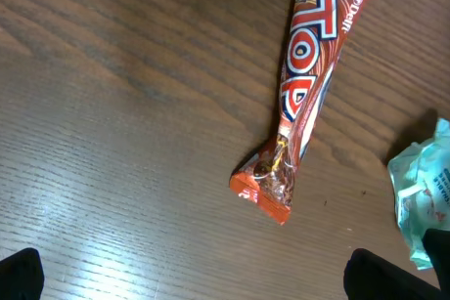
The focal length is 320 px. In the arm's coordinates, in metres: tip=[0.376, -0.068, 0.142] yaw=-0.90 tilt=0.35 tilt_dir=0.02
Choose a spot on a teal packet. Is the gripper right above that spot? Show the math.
Teal packet: pixel (424, 168)
Where the gripper would land: (148, 163)
Offset right in the picture ≈ 0.223 m
Offset up in the picture ≈ -0.006 m
Picture right, in the arm's axes = (cos(yaw), sin(yaw)) = (cos(-0.90), sin(-0.90)) = (0.622, -0.783)
Picture up, in the arm's axes = (-sin(yaw), cos(yaw)) = (0.783, 0.622)
Move = offset right * picture right + offset up * picture up = 0.223 * (0.622, -0.783) + (-0.006) * (0.783, 0.622) = (0.134, -0.178) m
Target = tip + move = (0.376, -0.068) + (0.134, -0.178) = (0.510, -0.246) m
Distance to move = sqrt(0.134^2 + (-0.178)^2) = 0.223 m
Lined up (within 0.02 m)? 0.223 >= 0.02, so no
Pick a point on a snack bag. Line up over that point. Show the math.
Snack bag: pixel (329, 5)
Where the gripper would land: (148, 163)
Offset right in the picture ≈ 0.121 m
Offset up in the picture ≈ 0.112 m
Picture right, in the arm's axes = (cos(yaw), sin(yaw)) = (cos(-0.90), sin(-0.90)) = (0.622, -0.783)
Picture up, in the arm's axes = (-sin(yaw), cos(yaw)) = (0.783, 0.622)
Move = offset right * picture right + offset up * picture up = 0.121 * (0.622, -0.783) + 0.112 * (0.783, 0.622) = (0.163, -0.025) m
Target = tip + move = (0.376, -0.068) + (0.163, -0.025) = (0.539, -0.093) m
Distance to move = sqrt(0.163^2 + (-0.025)^2) = 0.165 m
Lined up before moving (within 0.02 m)? 0.165 >= 0.02, so no
